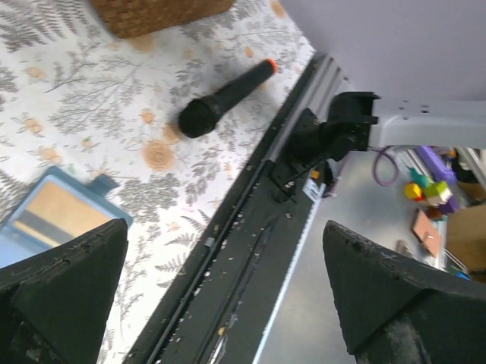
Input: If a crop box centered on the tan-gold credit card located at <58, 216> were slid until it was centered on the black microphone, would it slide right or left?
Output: Right
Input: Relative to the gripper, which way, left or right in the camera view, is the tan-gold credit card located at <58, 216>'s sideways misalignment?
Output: Left
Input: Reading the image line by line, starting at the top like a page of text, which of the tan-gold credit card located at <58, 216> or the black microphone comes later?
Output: The tan-gold credit card
